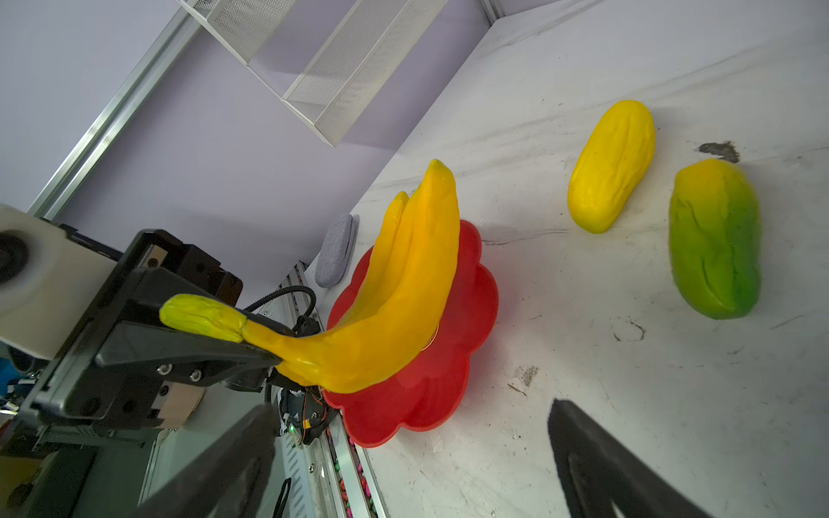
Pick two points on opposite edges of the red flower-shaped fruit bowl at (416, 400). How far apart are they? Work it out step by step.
Real span ≈ 20.1 cm
Edge pixels: (356, 442), (491, 274)
Apparent span = √((491 - 356)² + (442 - 274)²) = 216 px
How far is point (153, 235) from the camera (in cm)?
17.8
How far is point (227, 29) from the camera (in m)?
0.400
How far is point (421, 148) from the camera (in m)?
0.600
